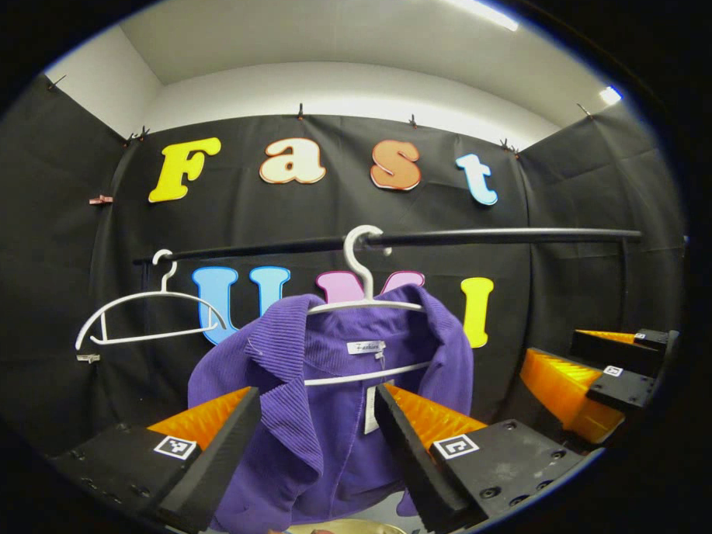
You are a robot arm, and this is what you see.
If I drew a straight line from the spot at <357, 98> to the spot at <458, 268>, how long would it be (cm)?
112.7
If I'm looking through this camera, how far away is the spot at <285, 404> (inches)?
7.0
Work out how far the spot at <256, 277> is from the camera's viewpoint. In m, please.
0.717
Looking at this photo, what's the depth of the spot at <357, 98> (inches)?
42.3
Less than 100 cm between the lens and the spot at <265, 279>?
Yes
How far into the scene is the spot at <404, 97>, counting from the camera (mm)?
1122
